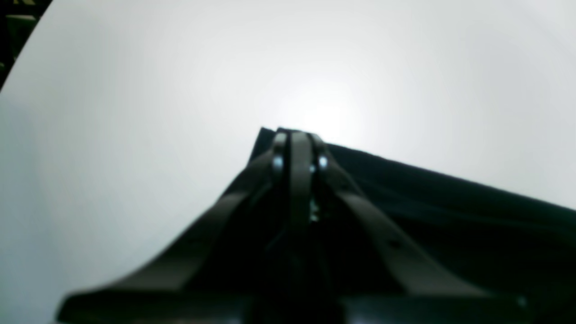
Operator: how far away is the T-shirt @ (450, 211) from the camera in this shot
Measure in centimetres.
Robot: ~16.1 centimetres
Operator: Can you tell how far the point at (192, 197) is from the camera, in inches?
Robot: ~6.7 inches
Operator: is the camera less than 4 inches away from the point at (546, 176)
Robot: No
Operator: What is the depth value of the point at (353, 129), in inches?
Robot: ~7.3 inches
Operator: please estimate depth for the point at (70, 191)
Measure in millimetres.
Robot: ~173 millimetres
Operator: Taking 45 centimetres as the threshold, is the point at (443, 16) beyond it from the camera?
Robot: No
